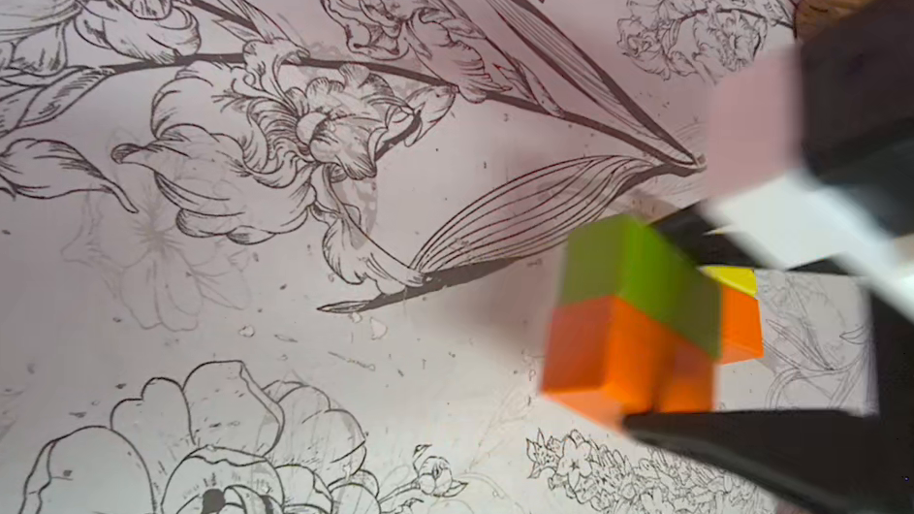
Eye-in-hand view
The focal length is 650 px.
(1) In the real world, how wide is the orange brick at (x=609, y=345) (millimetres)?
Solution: Around 39 mm, I'd say.
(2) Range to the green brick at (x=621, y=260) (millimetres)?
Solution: Approximately 218 mm.
